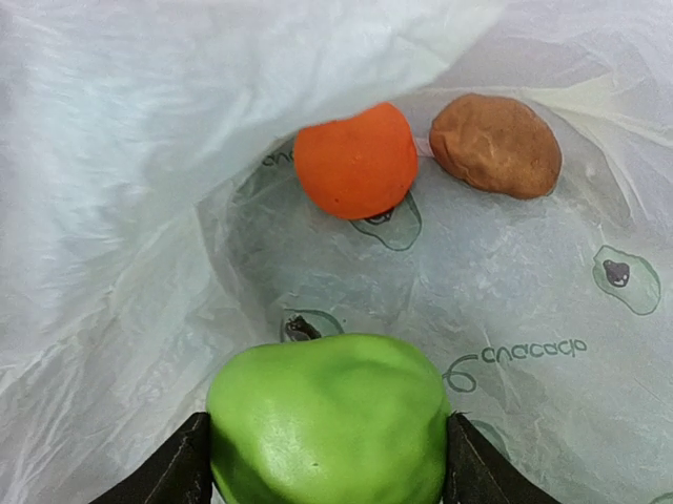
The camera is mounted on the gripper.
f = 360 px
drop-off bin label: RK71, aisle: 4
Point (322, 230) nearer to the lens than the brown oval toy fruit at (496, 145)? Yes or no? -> No
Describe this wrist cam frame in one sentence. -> A gripper holds a shiny light green object over a thin whitish plastic bag with an orange rounded item and a brown oval item lying in it.
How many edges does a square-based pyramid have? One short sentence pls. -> A square-based pyramid has 8 edges.
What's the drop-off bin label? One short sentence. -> The drop-off bin label is RK71.
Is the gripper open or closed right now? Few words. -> Closed around an object
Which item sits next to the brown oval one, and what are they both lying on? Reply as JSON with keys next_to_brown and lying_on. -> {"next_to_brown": "orange rounded item", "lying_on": "whitish printed plastic bag"}
